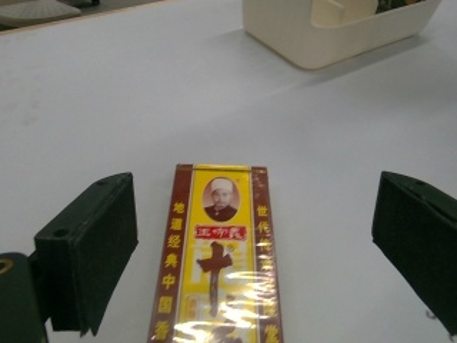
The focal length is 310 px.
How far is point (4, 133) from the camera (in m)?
0.25
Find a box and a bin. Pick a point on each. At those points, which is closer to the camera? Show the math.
Box: pixel (219, 272), depth ≈ 15.2 cm
Bin: pixel (339, 33), depth ≈ 29.2 cm
Depths: 15.2 < 29.2
Closer to the camera: box
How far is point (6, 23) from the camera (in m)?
1.51
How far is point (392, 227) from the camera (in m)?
0.09
